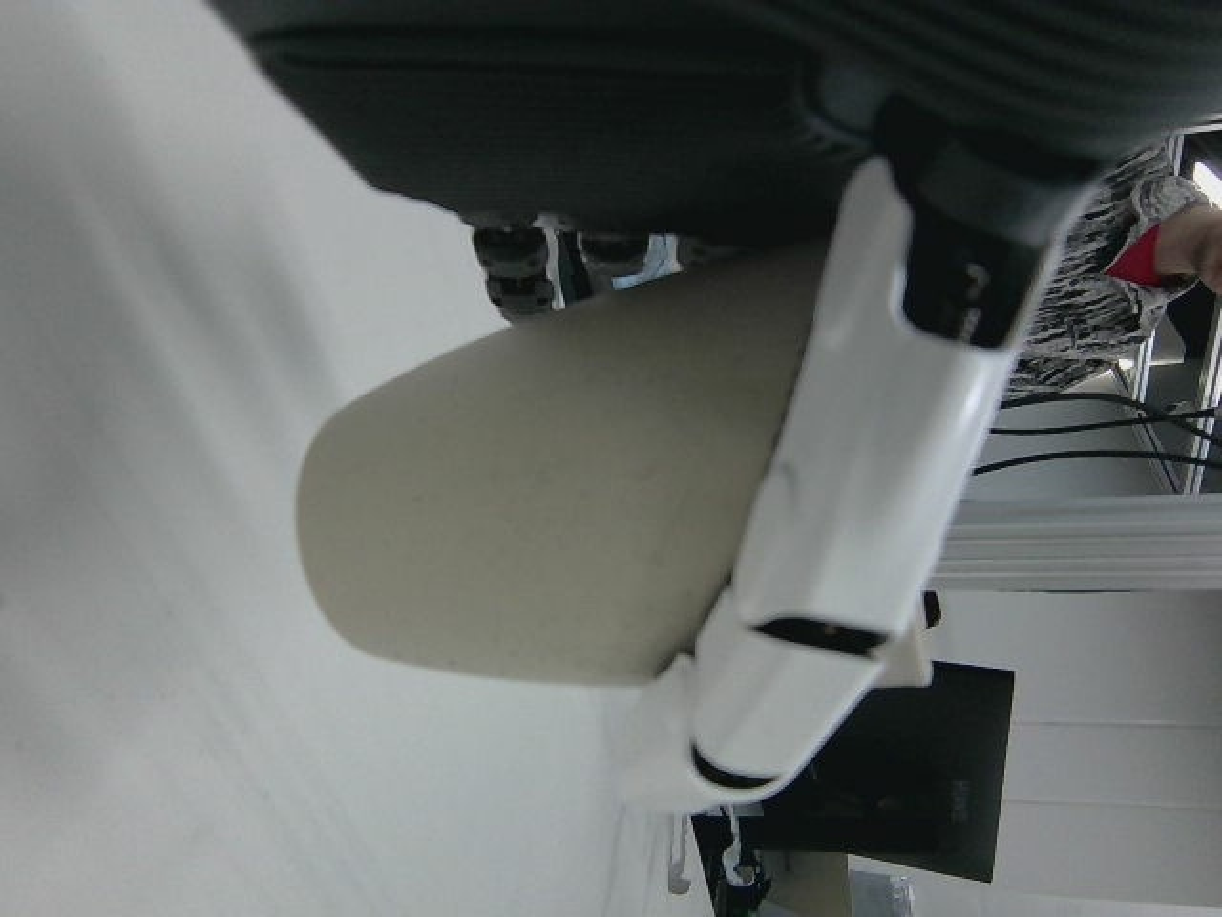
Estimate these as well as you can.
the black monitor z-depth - 108.7 cm.
